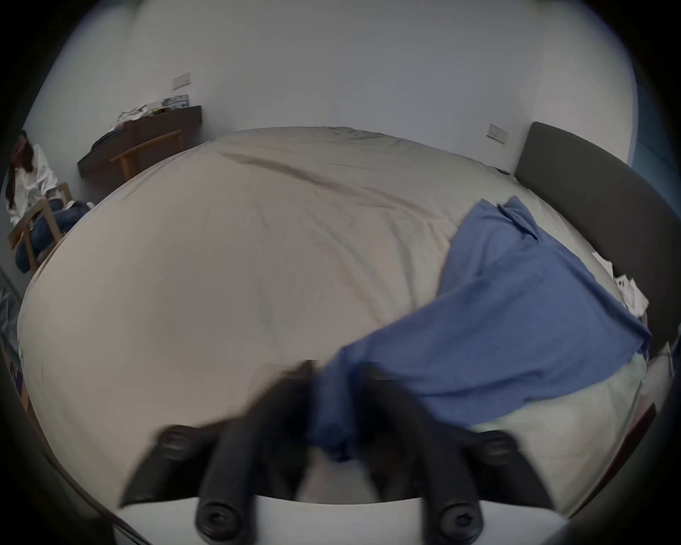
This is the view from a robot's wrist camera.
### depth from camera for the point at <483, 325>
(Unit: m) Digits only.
0.15

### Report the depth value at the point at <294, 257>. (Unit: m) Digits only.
0.18

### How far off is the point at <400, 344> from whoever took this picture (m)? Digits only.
0.13

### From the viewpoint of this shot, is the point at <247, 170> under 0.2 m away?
Nope

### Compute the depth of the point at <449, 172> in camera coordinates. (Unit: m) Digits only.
0.54

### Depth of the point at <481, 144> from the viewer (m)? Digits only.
0.97

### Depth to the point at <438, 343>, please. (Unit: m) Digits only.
0.13

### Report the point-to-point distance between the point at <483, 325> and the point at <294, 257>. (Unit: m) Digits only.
0.18

